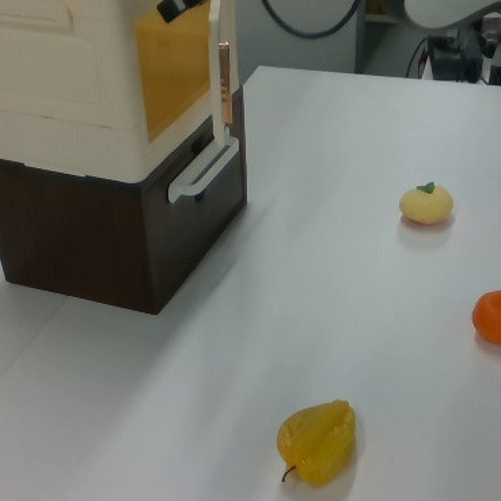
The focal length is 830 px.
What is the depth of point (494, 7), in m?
0.780
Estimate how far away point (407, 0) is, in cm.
76.7
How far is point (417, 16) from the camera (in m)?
0.779
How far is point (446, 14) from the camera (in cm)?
77.1
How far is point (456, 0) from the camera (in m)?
0.759
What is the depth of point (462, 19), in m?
0.785
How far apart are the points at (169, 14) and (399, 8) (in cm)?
25.4
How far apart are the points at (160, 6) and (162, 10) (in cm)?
0.8
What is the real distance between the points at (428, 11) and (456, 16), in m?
0.030
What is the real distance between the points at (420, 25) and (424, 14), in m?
0.021
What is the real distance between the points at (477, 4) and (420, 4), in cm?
5.4
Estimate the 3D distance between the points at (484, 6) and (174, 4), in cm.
32.1
